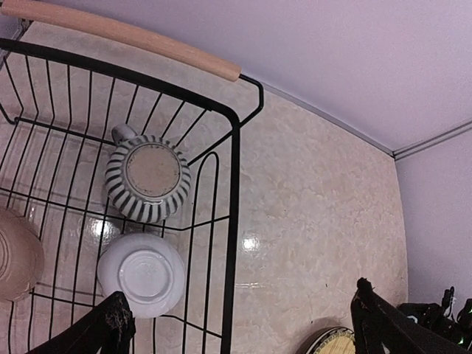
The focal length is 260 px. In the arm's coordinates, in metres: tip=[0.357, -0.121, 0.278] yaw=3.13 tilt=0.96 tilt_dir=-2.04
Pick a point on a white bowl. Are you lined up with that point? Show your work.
White bowl: at (140, 265)
Spot straight below the gripper: (143, 284)
Gap right in the picture ≈ -0.003 m
Gap up in the picture ≈ 0.021 m
Picture right, in the arm's axes = (cos(yaw), sin(yaw)) = (cos(3.13), sin(3.13)) = (-1.000, 0.012)
Picture up, in the arm's axes = (-sin(yaw), cos(yaw)) = (-0.012, -1.000)
Move = gap right × picture right + gap up × picture up = -0.003 × (-1.000, 0.012) + 0.021 × (-0.012, -1.000) = (0.003, -0.021) m
New position = tip + move = (0.357, -0.121) + (0.003, -0.021) = (0.360, -0.142) m
Distance to move = √(0.003² + (-0.021)²) = 0.021 m
Lined up (within 0.02 m)? 0.021 ≥ 0.02, so no
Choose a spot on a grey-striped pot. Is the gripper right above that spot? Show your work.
Grey-striped pot: at (148, 177)
Spot straight below the gripper: (143, 284)
Gap right in the picture ≈ -0.006 m
Gap up in the picture ≈ 0.109 m
Picture right, in the arm's axes = (cos(yaw), sin(yaw)) = (cos(3.13), sin(3.13)) = (-1.000, 0.012)
Picture up, in the arm's axes = (-sin(yaw), cos(yaw)) = (-0.012, -1.000)
Move = gap right × picture right + gap up × picture up = -0.006 × (-1.000, 0.012) + 0.109 × (-0.012, -1.000) = (0.005, -0.109) m
New position = tip + move = (0.357, -0.121) + (0.005, -0.109) = (0.362, -0.230) m
Distance to move = √(0.005² + (-0.109)²) = 0.109 m
Lined up (within 0.02 m)? 0.109 ≥ 0.02, so no
